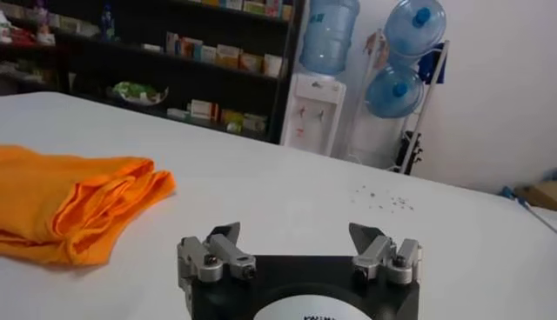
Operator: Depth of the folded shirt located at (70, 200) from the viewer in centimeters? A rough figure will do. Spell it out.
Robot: twenty-nine centimetres
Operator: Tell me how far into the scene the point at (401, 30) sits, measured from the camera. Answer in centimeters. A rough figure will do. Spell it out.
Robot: one hundred thirty-five centimetres
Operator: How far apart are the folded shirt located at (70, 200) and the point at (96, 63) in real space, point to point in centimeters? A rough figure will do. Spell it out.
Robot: two hundred twenty-four centimetres
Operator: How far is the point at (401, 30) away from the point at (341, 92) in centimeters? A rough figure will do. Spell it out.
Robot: forty centimetres
